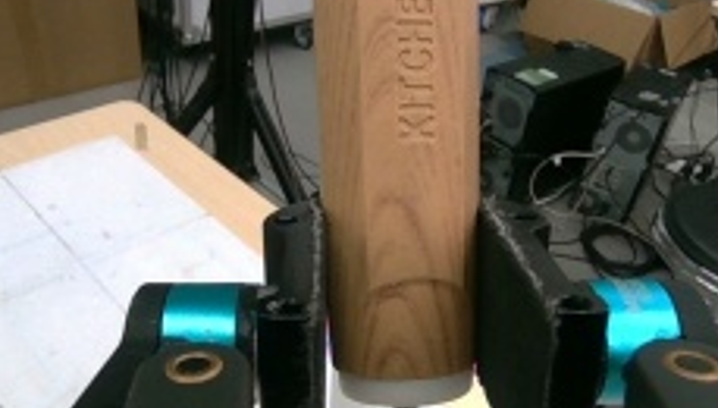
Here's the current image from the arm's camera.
- Identify whichever of the point at (x=697, y=233) and the point at (x=95, y=7) lies farther from the camera. Answer in a sentence.
- Comparing the point at (x=95, y=7) and the point at (x=697, y=233), the more distant object is the point at (x=95, y=7).
- Checking: how far is the point at (x=509, y=180) from my camera right now? Use m. Answer in a sentence.
- In this image, the depth of the point at (x=509, y=180) is roughly 1.84 m.
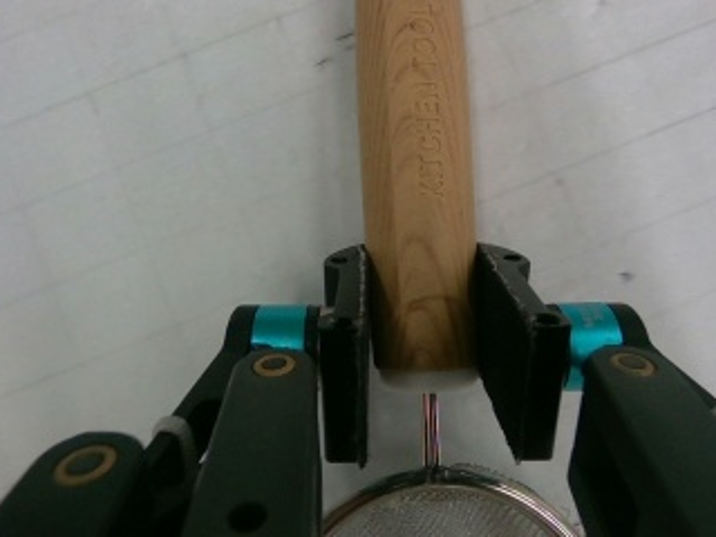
- Identify whichever of the wooden handle @ (x=417, y=168) and the point at (x=296, y=164) lies farther from the camera. Answer in a sentence.
- Comparing the point at (x=296, y=164) and the wooden handle @ (x=417, y=168), the more distant object is the point at (x=296, y=164).
- Checking: how far is the point at (x=157, y=291) from my camera right now? Use m. Answer in a sentence.
- In this image, the depth of the point at (x=157, y=291) is roughly 0.11 m.
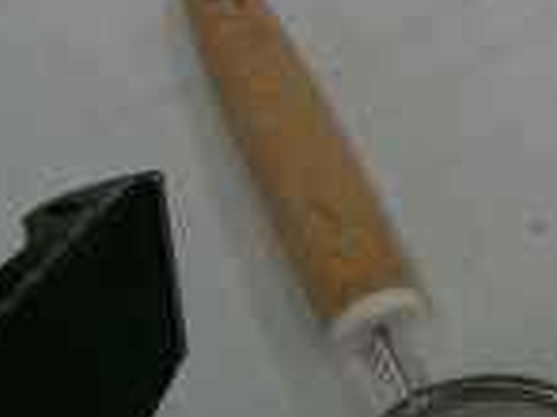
- Identify whichever of the point at (x=89, y=100) and the point at (x=407, y=168) lies farther from the camera. Answer in a sentence.
- Comparing the point at (x=407, y=168) and the point at (x=89, y=100), the more distant object is the point at (x=89, y=100).
- Checking: how far is the strainer @ (x=289, y=149) from my camera right now? Use m. Answer in a sentence.
- In this image, the depth of the strainer @ (x=289, y=149) is roughly 0.19 m.
